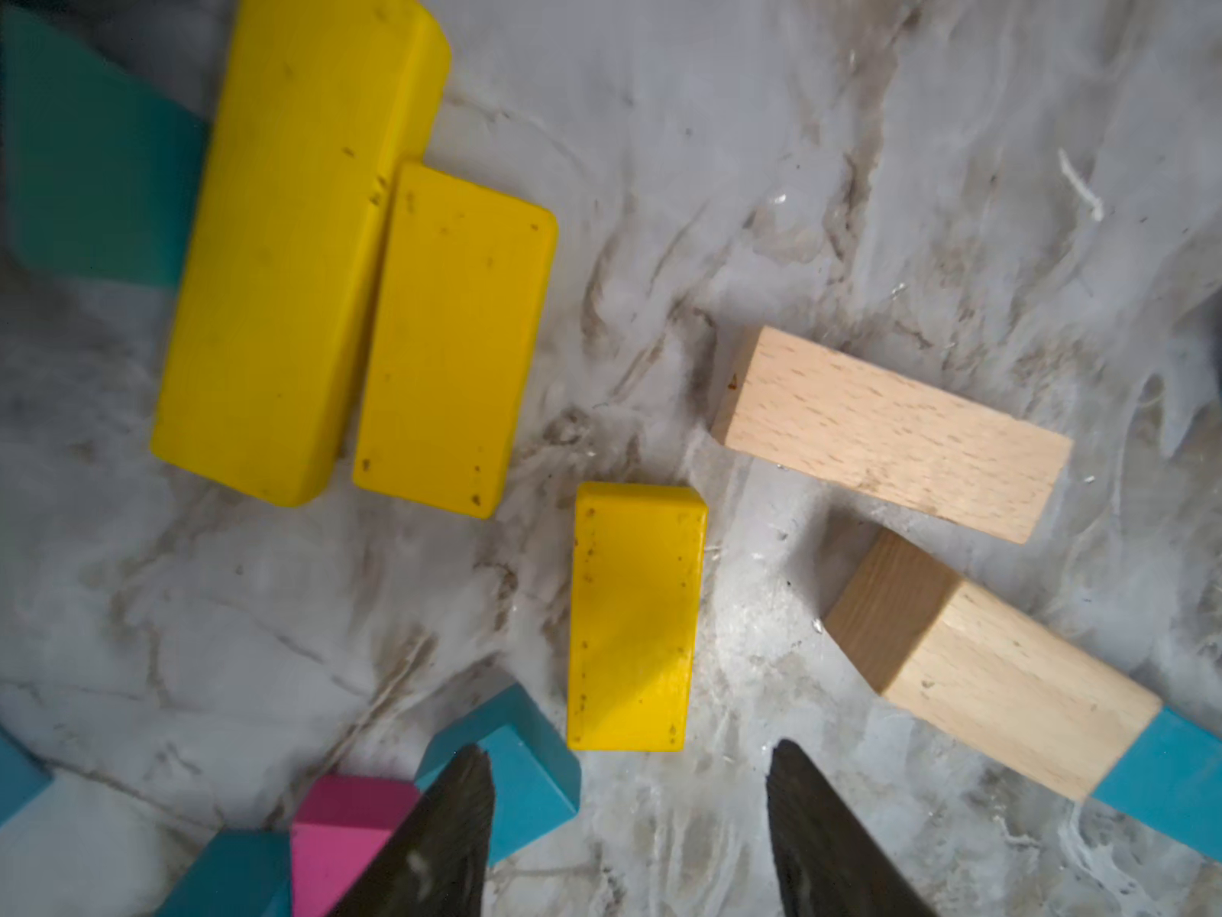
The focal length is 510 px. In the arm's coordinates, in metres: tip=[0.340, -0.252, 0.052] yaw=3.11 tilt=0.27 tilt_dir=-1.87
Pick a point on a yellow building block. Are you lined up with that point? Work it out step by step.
Yellow building block: at (637, 523)
Spot straight below the gripper: (624, 686)
Gap right in the image ≈ 0.003 m
Gap up in the image ≈ 0.037 m
Image right, in the arm's axes = (cos(yaw), sin(yaw)) = (cos(3.11), sin(3.11)) = (-1.000, 0.032)
Image up, in the arm's axes = (-sin(yaw), cos(yaw)) = (-0.032, -1.000)
Move = gap right · image right + gap up · image up = 0.003 · (-1.000, 0.032) + 0.037 · (-0.032, -1.000) = (-0.004, -0.037) m
New position = tip + move = (0.340, -0.252) + (-0.004, -0.037) = (0.336, -0.289) m
Distance to move = √((-0.004)² + (-0.037)²) = 0.037 m
Lined up (within 0.02 m)? 0.037 ≥ 0.02, so no
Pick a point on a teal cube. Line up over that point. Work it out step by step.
Teal cube: at (535, 766)
Spot straight below the gripper: (624, 686)
Gap right in the image ≈ -0.021 m
Gap up in the image ≈ -0.019 m
Image right, in the arm's axes = (cos(yaw), sin(yaw)) = (cos(3.11), sin(3.11)) = (-1.000, 0.032)
Image up, in the arm's axes = (-sin(yaw), cos(yaw)) = (-0.032, -1.000)
Move = gap right · image right + gap up · image up = -0.021 · (-1.000, 0.032) + (-0.019) · (-0.032, -1.000) = (0.022, 0.018) m
New position = tip + move = (0.340, -0.252) + (0.022, 0.018) = (0.362, -0.234) m
Distance to move = √(0.022² + 0.018²) = 0.028 m
Lined up already (within 0.02 m)? 0.028 ≥ 0.02, so no
